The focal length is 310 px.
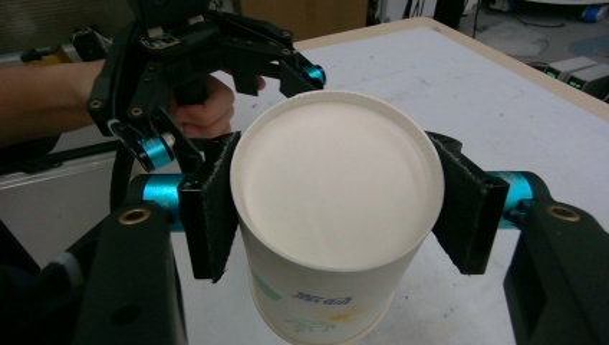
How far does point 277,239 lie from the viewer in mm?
79

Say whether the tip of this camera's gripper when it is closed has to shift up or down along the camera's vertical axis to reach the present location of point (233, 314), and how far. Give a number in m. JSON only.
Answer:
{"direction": "down", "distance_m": 0.095}

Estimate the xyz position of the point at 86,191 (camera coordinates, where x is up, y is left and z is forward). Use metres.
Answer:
(-0.070, 0.766, 1.093)

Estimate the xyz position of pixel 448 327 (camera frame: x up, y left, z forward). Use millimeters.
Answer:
(-104, -97, 208)

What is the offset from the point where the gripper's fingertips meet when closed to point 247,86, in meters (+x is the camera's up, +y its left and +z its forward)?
(0.068, 0.049, 0.113)

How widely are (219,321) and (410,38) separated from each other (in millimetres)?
528

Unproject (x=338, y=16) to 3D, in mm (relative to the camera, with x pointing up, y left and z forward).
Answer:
(903, -199, 1807)

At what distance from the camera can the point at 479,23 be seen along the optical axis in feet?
7.223

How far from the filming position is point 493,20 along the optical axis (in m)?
2.228

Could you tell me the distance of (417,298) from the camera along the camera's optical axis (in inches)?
8.76

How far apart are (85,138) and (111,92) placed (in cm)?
134.8

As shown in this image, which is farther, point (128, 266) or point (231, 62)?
point (231, 62)

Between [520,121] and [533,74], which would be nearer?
[520,121]

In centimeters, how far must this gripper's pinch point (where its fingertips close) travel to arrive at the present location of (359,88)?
34.7

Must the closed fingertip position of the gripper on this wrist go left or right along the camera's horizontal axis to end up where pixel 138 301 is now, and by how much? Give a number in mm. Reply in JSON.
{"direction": "left", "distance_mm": 35}

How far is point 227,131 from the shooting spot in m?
0.271

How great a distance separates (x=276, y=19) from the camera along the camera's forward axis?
5.623ft

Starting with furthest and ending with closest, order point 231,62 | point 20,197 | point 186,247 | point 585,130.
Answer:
point 20,197 > point 585,130 > point 186,247 > point 231,62

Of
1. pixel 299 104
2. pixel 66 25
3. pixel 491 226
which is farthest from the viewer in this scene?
pixel 66 25

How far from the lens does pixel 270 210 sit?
83 mm

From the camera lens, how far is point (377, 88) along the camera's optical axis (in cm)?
42.8

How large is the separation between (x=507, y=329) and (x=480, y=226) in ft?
0.594

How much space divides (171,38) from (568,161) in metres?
0.373

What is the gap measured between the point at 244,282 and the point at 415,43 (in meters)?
0.475

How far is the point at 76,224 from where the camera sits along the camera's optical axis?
1.000 metres

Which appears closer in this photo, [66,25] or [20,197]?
[20,197]

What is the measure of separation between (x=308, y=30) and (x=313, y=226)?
1.919 meters
